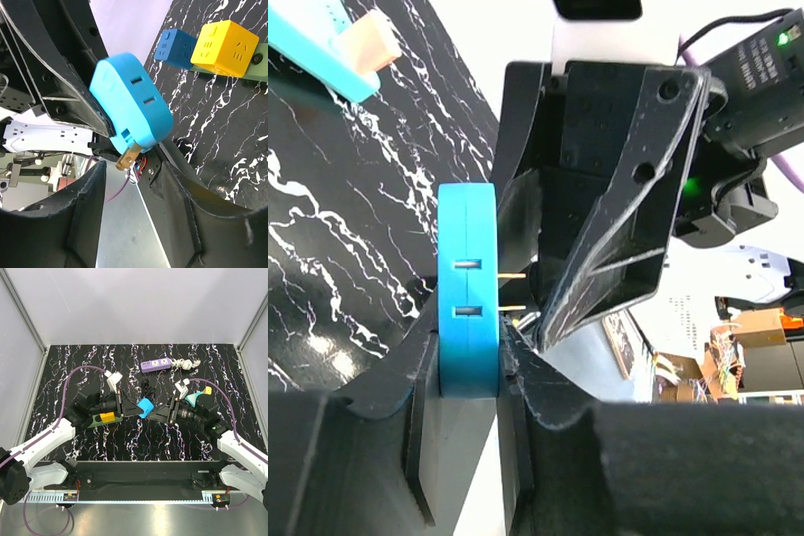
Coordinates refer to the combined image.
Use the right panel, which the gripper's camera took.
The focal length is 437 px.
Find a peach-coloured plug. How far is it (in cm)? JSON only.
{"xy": [370, 42], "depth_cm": 39.5}
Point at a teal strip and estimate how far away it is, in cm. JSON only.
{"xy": [302, 39], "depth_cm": 36.3}
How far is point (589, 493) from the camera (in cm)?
4.1
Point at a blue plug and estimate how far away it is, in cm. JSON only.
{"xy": [467, 257], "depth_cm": 11.9}
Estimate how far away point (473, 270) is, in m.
0.12
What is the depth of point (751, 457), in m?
0.03
